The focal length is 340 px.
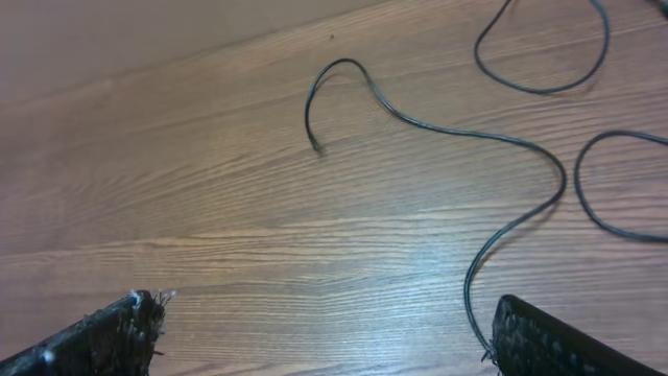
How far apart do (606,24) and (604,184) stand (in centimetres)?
22.9

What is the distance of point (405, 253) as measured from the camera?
0.388 m

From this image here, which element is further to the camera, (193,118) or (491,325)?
(193,118)

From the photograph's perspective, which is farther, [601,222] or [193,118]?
[193,118]

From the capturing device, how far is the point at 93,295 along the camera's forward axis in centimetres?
49.1

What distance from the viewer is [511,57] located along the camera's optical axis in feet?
1.489

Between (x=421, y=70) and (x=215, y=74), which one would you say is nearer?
(x=421, y=70)

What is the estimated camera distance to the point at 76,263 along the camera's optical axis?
0.525 metres

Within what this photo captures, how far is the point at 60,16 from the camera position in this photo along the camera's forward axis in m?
0.594

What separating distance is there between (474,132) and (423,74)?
0.121 meters

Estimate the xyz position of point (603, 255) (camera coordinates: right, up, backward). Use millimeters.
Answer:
(270, -68, -331)

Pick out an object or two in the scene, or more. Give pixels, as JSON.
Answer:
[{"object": "hooked cable", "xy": [418, 123]}]

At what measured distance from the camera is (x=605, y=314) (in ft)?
1.023

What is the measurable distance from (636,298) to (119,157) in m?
0.738

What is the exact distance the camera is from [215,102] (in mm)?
587

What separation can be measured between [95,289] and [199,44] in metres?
0.463

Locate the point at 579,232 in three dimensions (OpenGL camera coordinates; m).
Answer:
(0.257, -0.047, -0.345)

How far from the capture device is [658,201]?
33.7cm
